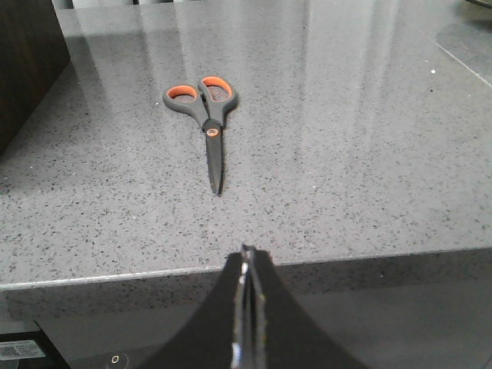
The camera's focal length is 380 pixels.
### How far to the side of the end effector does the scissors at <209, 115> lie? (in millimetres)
Left: 37 millimetres

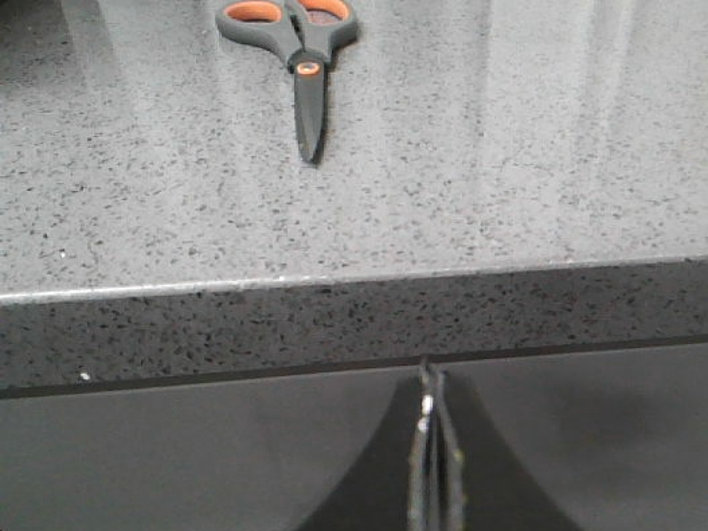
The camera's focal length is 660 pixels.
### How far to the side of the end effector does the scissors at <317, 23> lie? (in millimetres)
Left: 67 millimetres

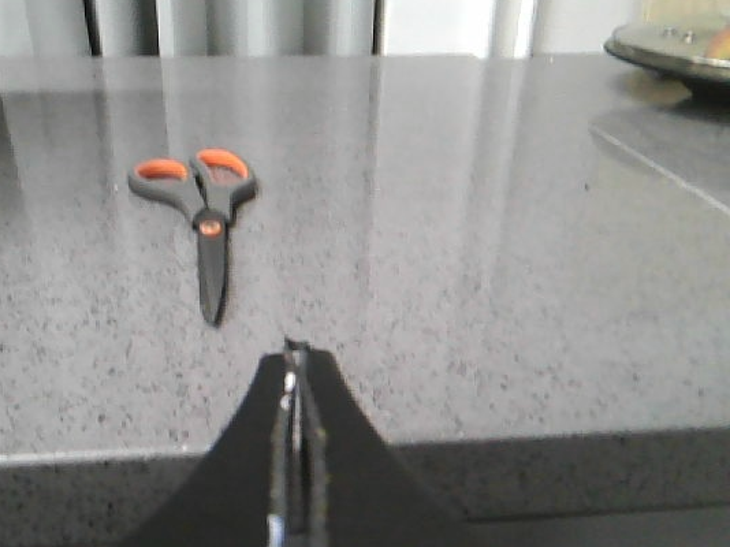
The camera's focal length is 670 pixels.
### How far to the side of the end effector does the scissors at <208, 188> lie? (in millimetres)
Left: 51 millimetres

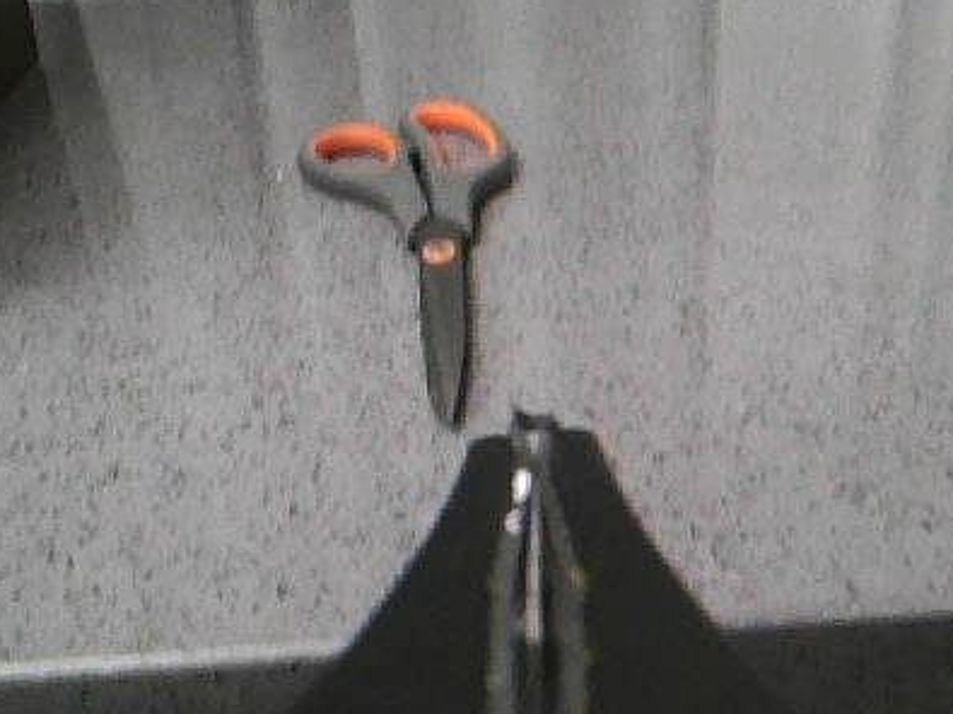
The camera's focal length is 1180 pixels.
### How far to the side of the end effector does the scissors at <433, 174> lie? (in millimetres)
Left: 34 millimetres

